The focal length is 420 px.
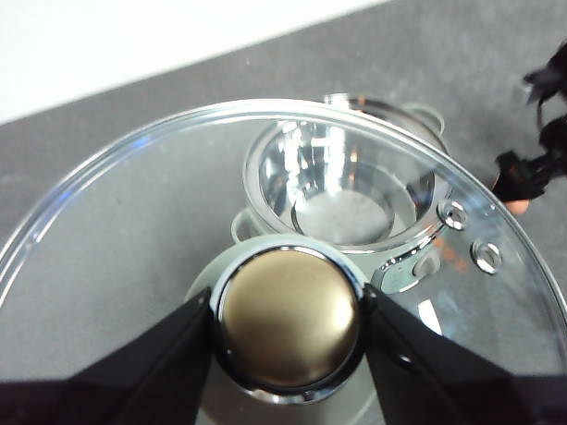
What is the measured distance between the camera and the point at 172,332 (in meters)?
0.098

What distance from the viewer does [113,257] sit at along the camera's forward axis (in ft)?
1.878

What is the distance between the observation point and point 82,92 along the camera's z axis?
2.583 feet

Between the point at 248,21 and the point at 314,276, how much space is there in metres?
0.812

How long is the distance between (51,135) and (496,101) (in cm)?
76.5

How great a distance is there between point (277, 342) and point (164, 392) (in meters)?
0.030

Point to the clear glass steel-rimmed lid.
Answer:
(115, 223)

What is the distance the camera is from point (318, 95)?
75.5 cm

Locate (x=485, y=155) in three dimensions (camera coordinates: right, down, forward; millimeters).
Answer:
(311, -88, 648)

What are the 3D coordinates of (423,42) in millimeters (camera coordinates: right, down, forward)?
(274, -335, 827)

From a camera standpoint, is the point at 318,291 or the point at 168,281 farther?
the point at 168,281

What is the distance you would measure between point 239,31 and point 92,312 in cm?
58.7

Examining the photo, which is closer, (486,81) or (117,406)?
(117,406)

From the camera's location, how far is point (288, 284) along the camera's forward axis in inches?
4.41

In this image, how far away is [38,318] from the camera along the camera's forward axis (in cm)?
52.8

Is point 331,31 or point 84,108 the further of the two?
point 331,31

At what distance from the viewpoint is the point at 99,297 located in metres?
0.539

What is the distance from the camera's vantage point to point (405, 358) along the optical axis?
0.090m
